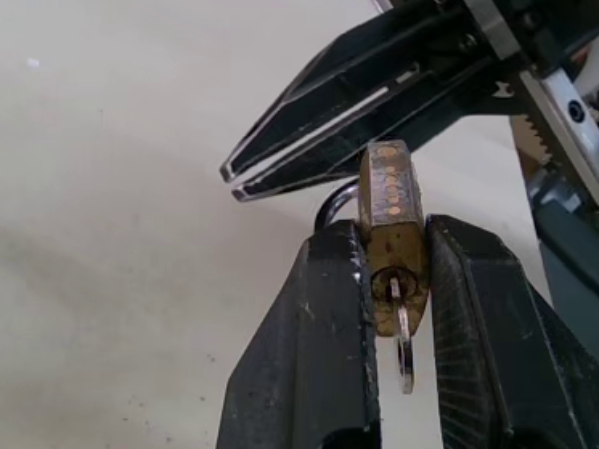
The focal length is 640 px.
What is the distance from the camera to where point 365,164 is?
108 millimetres

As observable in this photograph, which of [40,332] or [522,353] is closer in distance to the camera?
[522,353]

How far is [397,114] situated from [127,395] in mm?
115

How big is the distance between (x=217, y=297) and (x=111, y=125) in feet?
0.29

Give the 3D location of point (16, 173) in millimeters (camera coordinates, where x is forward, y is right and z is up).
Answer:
(223, -98, 18)

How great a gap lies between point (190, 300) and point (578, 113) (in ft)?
0.46

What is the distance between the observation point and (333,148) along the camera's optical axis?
125 millimetres

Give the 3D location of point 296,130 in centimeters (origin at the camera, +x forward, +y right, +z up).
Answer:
(12.4, -0.1, 1.9)

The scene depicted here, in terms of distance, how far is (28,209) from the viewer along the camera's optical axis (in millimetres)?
216

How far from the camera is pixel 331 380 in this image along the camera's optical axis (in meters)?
0.06

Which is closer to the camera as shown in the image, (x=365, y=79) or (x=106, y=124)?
(x=365, y=79)

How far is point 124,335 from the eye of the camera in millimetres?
201

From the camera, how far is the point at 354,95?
130 mm

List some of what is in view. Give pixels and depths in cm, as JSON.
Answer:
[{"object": "brass padlock", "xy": [391, 222], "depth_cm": 9.7}]

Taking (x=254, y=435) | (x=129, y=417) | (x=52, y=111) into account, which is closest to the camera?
(x=254, y=435)

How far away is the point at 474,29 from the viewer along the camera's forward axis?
146mm

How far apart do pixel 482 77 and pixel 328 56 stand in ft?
0.14

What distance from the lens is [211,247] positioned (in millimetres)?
242
